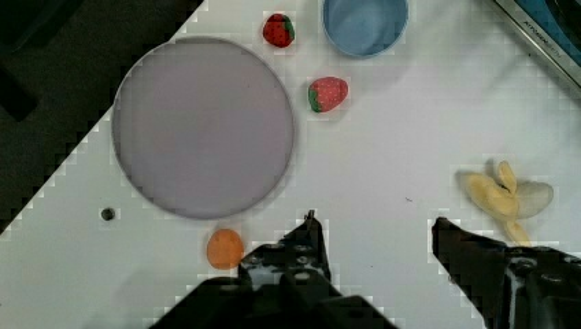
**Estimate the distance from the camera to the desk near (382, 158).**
Roughly 54.5 centimetres from the viewpoint.

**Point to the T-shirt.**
I can't tell, because I don't see any T-shirt.

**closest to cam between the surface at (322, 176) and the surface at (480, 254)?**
Looks like the surface at (480, 254).

